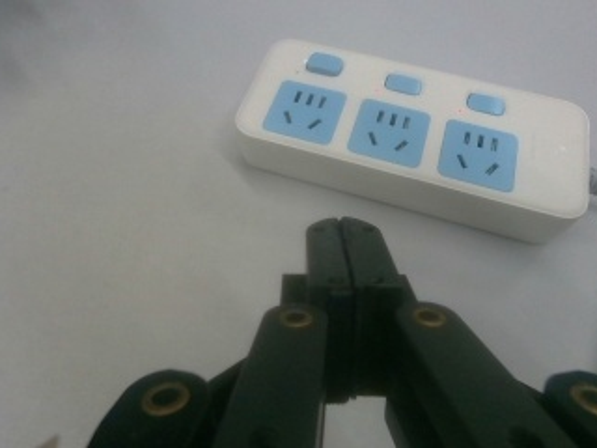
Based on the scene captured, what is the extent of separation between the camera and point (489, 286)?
190 millimetres

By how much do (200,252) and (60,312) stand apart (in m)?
0.07

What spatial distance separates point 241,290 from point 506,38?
23.5cm

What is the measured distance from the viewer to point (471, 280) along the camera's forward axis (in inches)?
7.51

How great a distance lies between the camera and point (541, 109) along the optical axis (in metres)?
0.20

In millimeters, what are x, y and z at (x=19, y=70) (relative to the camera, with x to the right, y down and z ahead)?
(-172, -95, 251)

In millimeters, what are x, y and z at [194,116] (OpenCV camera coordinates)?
(-60, -62, 235)

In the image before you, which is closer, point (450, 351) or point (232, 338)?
point (450, 351)

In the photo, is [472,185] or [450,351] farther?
[472,185]

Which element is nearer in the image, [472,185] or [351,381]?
[351,381]

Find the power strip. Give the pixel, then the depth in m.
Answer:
(413, 135), 0.191 m

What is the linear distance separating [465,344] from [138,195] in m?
0.19

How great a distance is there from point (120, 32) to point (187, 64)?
56 millimetres

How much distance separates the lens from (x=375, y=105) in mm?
200

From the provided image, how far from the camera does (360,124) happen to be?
0.638ft

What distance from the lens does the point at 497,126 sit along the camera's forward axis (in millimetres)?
195

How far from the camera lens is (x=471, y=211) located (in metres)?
0.19

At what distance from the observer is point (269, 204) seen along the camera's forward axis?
0.687 feet
